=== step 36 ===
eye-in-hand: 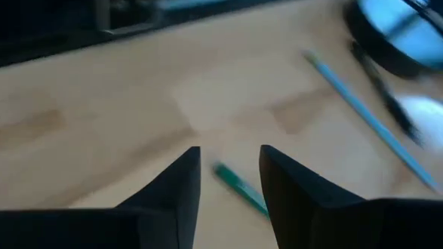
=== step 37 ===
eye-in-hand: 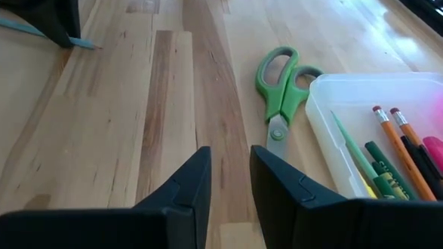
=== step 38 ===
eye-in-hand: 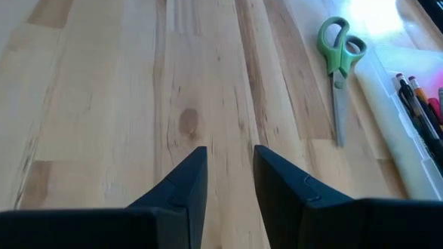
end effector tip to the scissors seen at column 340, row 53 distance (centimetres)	27.2
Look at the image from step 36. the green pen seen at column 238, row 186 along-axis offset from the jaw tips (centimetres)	3.8
